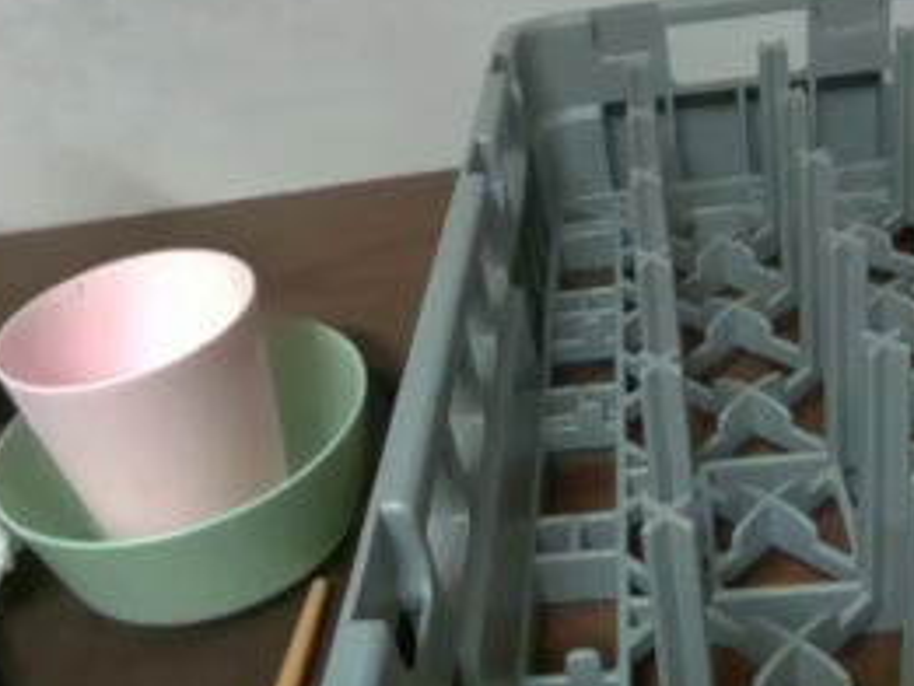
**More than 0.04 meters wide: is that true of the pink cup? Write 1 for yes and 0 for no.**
1

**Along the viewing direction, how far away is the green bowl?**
about 0.316 meters

